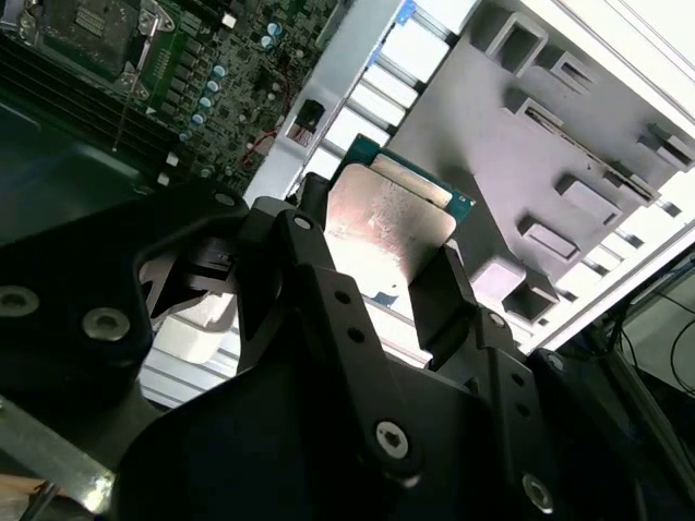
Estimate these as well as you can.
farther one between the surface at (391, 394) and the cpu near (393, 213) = cpu near (393, 213)
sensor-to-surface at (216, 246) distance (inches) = 4.1
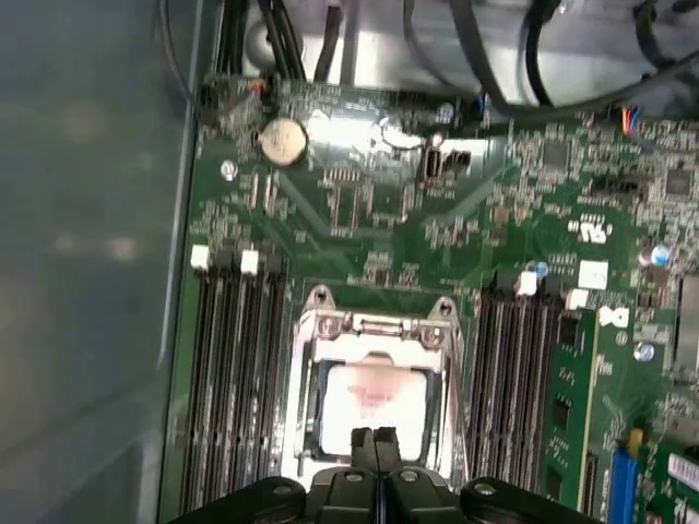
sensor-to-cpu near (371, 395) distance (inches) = 7.3
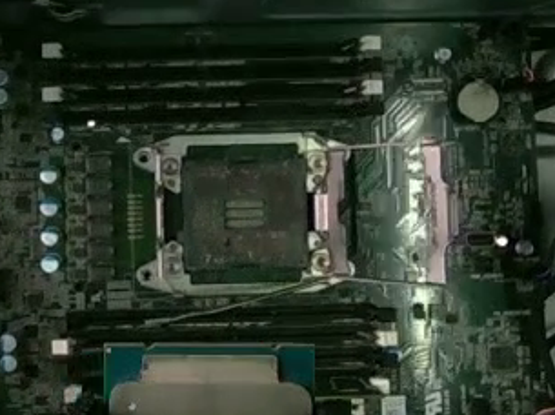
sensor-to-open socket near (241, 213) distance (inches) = 13.6
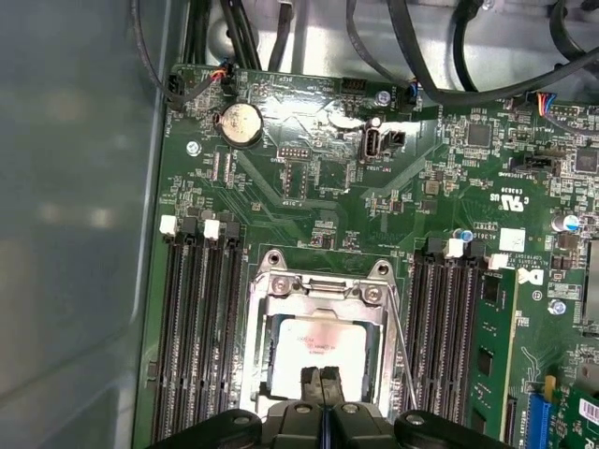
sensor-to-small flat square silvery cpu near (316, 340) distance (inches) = 7.2
